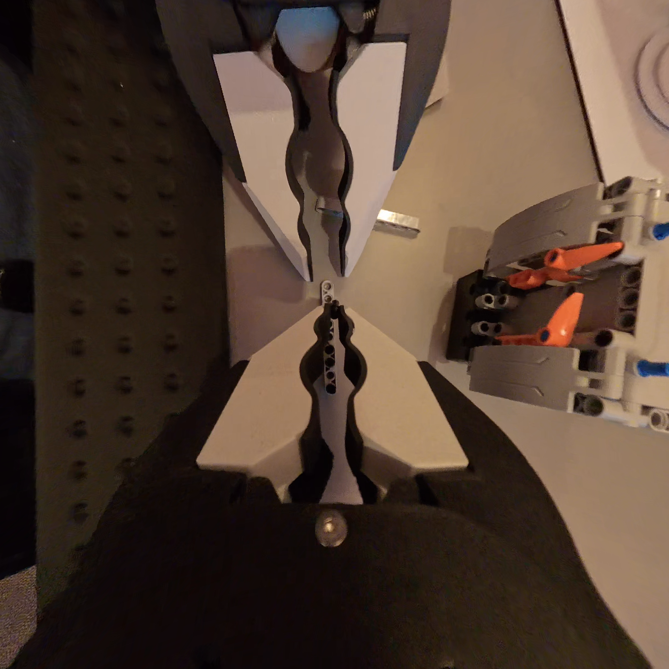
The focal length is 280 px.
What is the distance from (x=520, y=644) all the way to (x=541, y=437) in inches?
7.69

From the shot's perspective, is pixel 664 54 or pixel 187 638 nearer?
pixel 187 638

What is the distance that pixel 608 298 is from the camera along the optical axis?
108 mm

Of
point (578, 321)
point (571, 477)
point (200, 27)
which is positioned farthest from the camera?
point (571, 477)

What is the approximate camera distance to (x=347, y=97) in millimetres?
106

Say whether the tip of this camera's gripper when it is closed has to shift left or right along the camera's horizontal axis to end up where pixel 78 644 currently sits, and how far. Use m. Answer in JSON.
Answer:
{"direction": "left", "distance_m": 0.035}

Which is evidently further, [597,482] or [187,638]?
[597,482]

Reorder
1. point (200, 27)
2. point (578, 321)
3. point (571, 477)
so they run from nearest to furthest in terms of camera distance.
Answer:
point (200, 27), point (578, 321), point (571, 477)

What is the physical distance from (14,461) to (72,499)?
0.174 ft

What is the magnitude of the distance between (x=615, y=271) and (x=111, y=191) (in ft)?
0.80

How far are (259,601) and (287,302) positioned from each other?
15.5 cm

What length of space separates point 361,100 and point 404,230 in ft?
0.31

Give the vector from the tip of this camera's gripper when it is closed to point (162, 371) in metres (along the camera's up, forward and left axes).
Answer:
(-0.035, 0.002, 0.095)

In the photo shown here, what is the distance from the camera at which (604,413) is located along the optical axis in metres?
0.09

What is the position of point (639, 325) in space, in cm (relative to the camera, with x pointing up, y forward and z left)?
(0.3, 9.6, -10.5)

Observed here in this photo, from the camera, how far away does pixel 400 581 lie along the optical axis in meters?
0.04

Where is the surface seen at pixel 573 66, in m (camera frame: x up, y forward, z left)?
(0.202, 0.212, -0.180)

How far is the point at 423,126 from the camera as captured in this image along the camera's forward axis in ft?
0.65

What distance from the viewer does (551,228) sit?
120mm

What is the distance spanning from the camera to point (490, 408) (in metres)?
0.19

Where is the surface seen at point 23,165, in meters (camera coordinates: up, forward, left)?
(0.102, 0.169, 0.188)

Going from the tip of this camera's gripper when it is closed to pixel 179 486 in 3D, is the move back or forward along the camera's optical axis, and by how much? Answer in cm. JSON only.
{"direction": "back", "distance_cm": 9.3}

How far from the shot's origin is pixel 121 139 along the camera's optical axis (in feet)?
0.52

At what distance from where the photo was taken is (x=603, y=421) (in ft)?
0.65

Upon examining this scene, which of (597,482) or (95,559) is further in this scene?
(597,482)

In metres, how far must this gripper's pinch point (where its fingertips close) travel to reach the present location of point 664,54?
0.31

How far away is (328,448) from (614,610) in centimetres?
22.4
